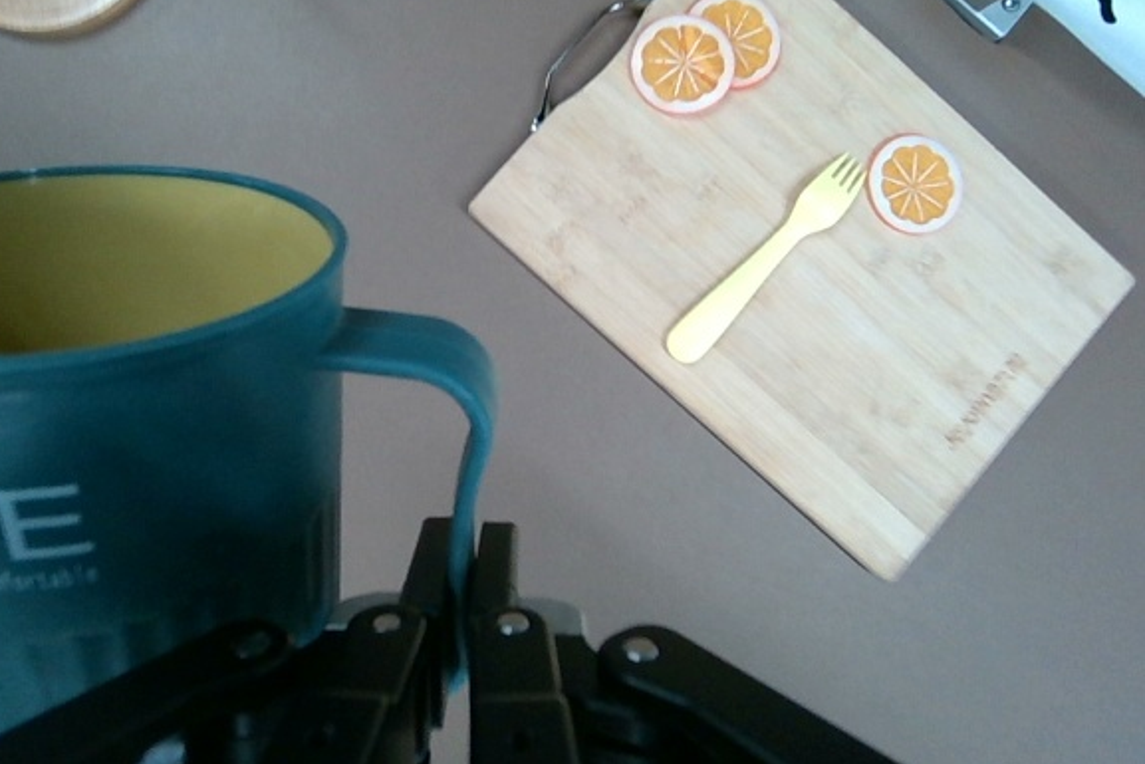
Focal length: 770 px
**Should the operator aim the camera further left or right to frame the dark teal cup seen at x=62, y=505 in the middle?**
left

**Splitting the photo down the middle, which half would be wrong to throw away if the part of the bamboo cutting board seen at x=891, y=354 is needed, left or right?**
right

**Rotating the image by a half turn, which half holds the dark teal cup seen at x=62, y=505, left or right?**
right

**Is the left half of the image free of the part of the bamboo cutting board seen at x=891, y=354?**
yes

